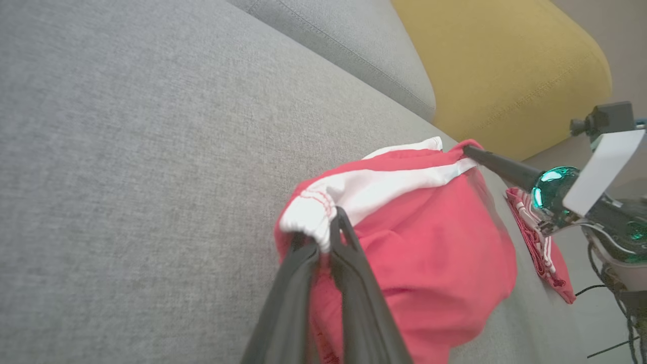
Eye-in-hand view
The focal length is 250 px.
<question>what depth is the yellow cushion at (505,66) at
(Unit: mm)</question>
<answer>609 mm</answer>
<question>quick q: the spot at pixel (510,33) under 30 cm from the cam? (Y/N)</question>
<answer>N</answer>
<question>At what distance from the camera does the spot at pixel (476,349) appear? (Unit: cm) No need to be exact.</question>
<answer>20 cm</answer>
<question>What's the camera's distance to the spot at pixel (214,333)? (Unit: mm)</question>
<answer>101 mm</answer>
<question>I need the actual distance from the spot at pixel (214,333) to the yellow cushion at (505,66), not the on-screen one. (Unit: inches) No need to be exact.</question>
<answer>32 in</answer>
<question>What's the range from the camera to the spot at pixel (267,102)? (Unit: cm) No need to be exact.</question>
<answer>18 cm</answer>
